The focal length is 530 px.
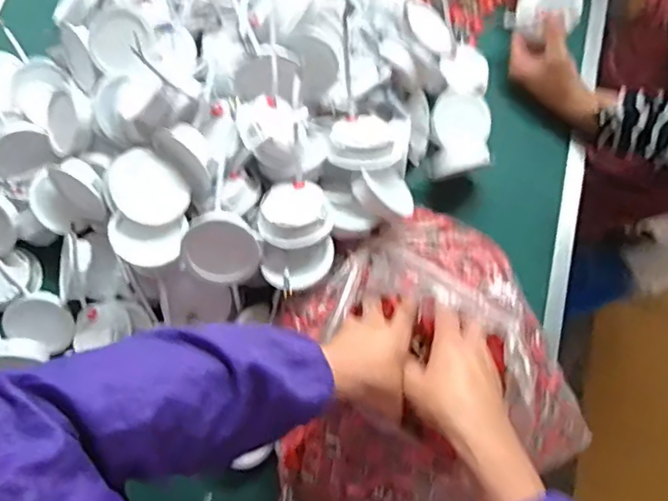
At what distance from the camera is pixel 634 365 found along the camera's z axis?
5.143ft

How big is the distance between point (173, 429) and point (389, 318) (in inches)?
9.88

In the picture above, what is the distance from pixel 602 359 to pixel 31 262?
1.551 meters

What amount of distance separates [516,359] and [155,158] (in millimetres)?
357

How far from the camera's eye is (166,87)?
0.460 meters

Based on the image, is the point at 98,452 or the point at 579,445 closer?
the point at 98,452

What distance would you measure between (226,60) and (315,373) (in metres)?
0.346

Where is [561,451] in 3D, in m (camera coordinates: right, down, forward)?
(0.215, 0.194, 0.549)

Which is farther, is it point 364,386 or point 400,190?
point 400,190

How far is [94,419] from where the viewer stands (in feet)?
0.852

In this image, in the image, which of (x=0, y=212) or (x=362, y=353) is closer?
(x=362, y=353)

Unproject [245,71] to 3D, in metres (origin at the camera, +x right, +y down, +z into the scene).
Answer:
(-0.086, -0.171, 0.496)

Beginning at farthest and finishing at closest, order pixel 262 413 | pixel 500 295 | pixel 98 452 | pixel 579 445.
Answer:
1. pixel 579 445
2. pixel 500 295
3. pixel 262 413
4. pixel 98 452

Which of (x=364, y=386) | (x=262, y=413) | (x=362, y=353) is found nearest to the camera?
(x=262, y=413)

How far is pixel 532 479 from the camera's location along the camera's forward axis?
1.226 ft

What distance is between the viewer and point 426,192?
2.199 ft

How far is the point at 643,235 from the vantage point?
2.707 ft

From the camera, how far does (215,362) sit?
32.8 centimetres

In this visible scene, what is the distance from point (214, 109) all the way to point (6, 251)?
285 mm

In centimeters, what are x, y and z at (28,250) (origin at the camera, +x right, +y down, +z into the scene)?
(-35.4, 0.0, 56.7)

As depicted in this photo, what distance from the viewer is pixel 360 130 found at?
0.532 metres

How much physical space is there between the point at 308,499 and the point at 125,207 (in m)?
0.325

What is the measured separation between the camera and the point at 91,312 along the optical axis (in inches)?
21.00
